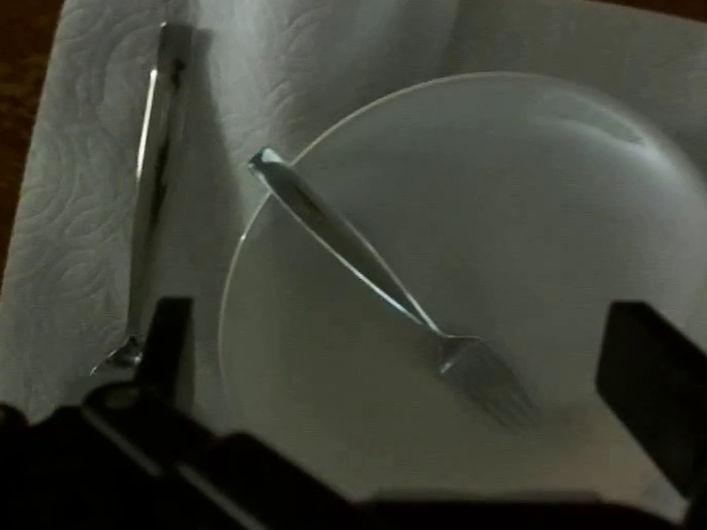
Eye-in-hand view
Input: How far back from the lens is the fork at (380, 278)?
A) 24 centimeters
B) 33 centimeters
Output: B)
Input: I'd like the distance from the camera to the plate at (566, 203).
A) 17 centimeters
B) 33 centimeters
Output: B)
Input: I'd like the distance from the camera to the spot at (492, 456).
A) 37 centimeters
B) 20 centimeters
C) 11 centimeters
Output: A)
Input: Judging from the image, how far is the fork at (380, 278) from the plate at (566, 203)?
A) 3 centimeters
B) 8 centimeters
C) 14 centimeters
D) 5 centimeters
Output: B)
Input: Give the 3D distance separating the spot at (264, 417) and the spot at (378, 227).
A) 10 centimeters
B) 20 centimeters
Output: A)
Input: Is the spot at (82, 22) in front of the spot at (391, 343), as seen from the camera?
A) No
B) Yes
Output: B)
Input: In this picture, how far from the camera is the spot at (264, 417)?
A) 133 centimeters
B) 66 centimeters
C) 268 centimeters
D) 33 centimeters
Output: D)
Input: How far into the scene is the spot at (222, 191), counting from the camera?
A) 16 centimeters
B) 32 centimeters
Output: B)
